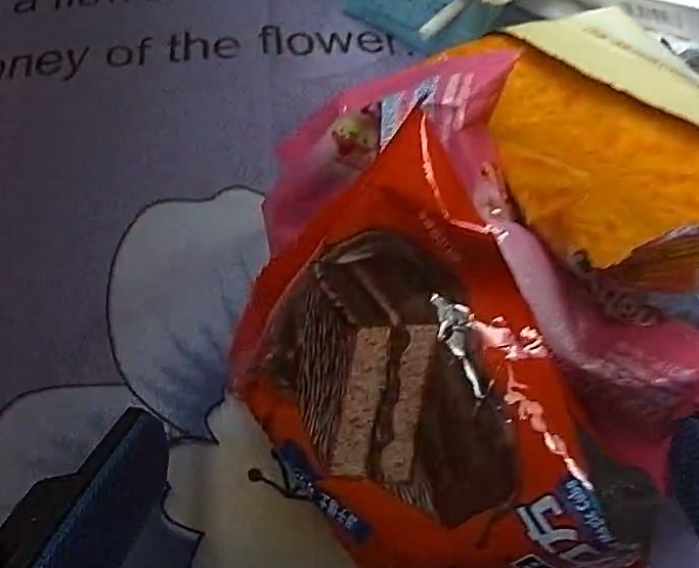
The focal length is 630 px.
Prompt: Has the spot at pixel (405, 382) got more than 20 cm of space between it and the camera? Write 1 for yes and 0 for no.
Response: 0

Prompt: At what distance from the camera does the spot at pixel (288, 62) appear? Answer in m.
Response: Depth: 0.196 m.

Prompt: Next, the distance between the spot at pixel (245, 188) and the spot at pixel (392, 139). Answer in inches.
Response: Around 3.2 in, point to point.

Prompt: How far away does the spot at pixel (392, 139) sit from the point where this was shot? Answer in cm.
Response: About 10.1 cm from the camera.

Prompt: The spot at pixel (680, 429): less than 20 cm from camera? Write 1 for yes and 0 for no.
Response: 1

